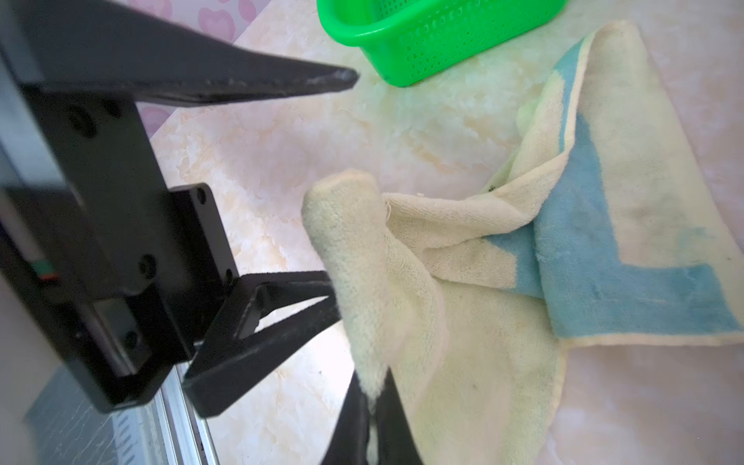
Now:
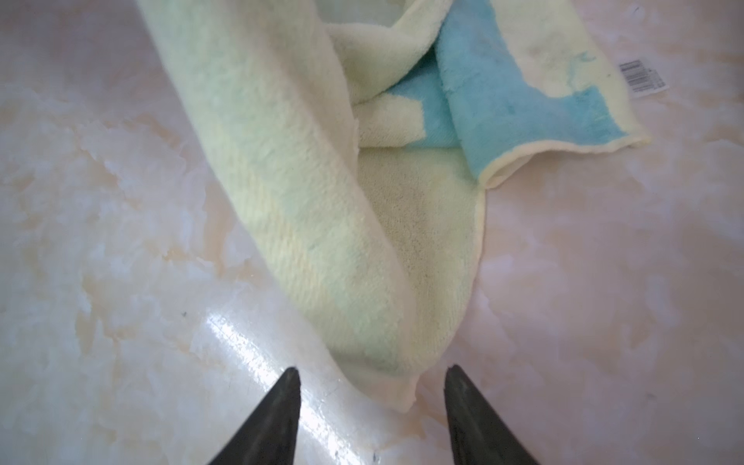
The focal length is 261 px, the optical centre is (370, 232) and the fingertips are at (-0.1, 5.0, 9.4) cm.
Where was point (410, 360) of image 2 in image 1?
out of view
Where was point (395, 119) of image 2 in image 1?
[490, 265]
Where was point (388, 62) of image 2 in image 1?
[494, 226]
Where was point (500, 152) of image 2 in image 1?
[580, 334]
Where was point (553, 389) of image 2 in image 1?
out of view
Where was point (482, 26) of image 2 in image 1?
[584, 188]
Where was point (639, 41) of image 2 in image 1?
out of view
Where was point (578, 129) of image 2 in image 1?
[677, 312]
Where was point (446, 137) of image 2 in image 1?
[535, 291]
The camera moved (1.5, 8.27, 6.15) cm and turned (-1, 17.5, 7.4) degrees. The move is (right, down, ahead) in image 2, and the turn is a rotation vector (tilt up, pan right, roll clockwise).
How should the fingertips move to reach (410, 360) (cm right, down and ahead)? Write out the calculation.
Match in image 1: out of view, so can't triangulate
Depth ≈ 10.7 cm
Right of the camera ≈ 1.7 cm
Down from the camera ≈ 4.9 cm
From the fingertips = (right, down, depth) − fingertips = (1.7, 4.9, 10.7) − (-0.1, 5.0, 9.4) = (1.8, -0.1, 1.3) cm
Is that point where the fingertips would close? maybe
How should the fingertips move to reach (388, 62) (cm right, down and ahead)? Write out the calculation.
Match in image 1: (494, 226)
Lens distortion: small
Corrected for the turn = (494, 226) rotated by (1, -17.5, -7.4) degrees = (405, 212)
Parallax in y = 212 − 62 = 150 px
Pixels from centre = 212 − 232 = -20 px
Depth = (focal length × move down − pixels from centre × move ahead) ÷ parallax = (261 × 8.27 − (-20) × 6.15) ÷ 150 = (2158.47 − (-123)) ÷ 150 = 2281.47 ÷ 150 = 15.2 cm
Right of the camera ≈ 1.1 cm
Down from the camera ≈ -9.3 cm
From the fingertips = (right, down, depth) − fingertips = (1.1, -9.3, 15.2) − (-0.1, 5.0, 9.4) = (1.2, -14.3, 5.8) cm
Is that point where the fingertips would close? no
